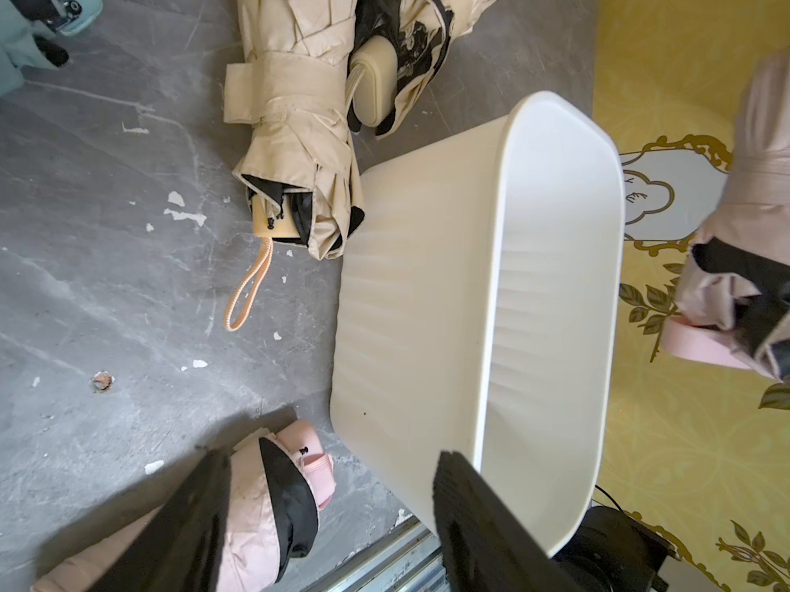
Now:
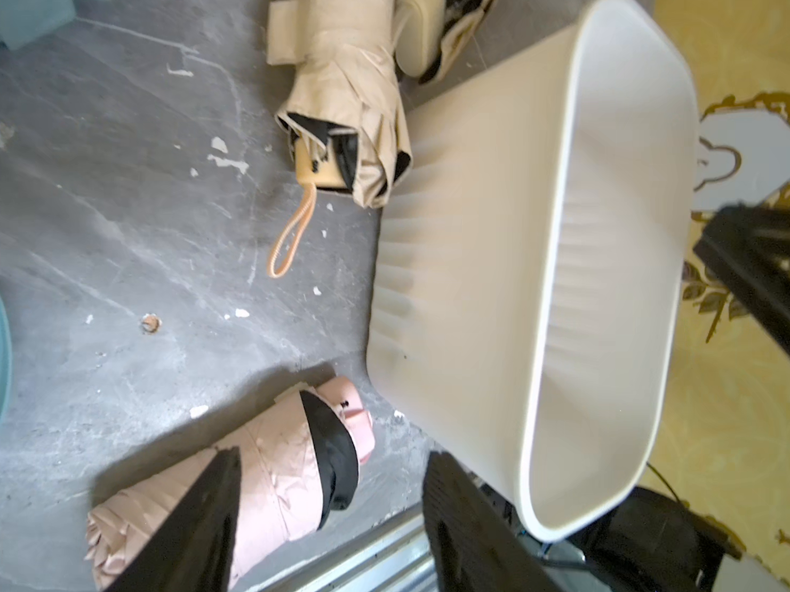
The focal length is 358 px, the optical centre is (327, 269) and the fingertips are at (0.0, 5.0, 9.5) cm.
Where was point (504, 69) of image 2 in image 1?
[446, 145]
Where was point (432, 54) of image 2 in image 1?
[386, 109]
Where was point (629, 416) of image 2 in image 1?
[574, 452]
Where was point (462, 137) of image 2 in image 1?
[411, 199]
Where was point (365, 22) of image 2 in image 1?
[318, 88]
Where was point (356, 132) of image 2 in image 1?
[310, 191]
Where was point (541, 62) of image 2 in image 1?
[478, 145]
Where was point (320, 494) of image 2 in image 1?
[277, 548]
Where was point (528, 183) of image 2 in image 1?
[467, 251]
